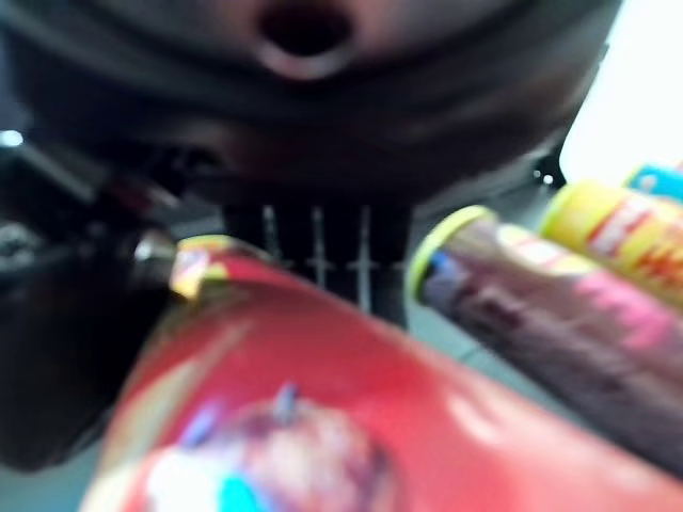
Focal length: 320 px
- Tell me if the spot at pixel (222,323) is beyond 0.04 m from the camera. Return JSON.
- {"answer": true}
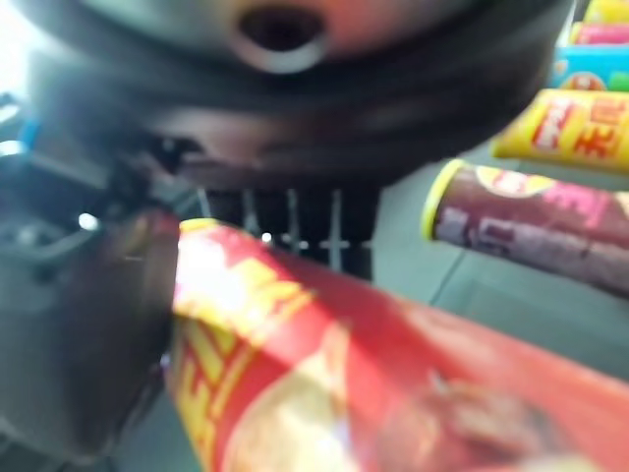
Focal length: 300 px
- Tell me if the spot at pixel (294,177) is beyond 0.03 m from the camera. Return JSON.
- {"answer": true}
